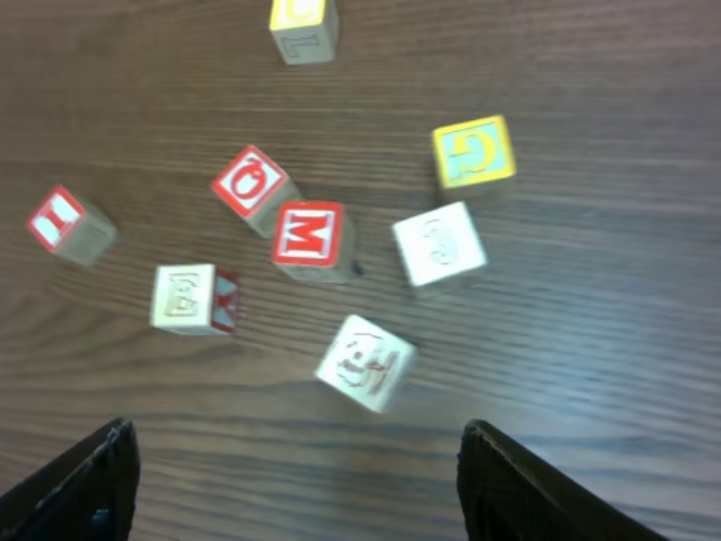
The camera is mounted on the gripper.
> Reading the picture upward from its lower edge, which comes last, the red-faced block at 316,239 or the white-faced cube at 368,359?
the red-faced block
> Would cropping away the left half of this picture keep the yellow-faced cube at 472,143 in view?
yes
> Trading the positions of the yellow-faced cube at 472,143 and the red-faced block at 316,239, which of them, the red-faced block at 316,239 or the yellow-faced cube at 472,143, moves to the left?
the yellow-faced cube
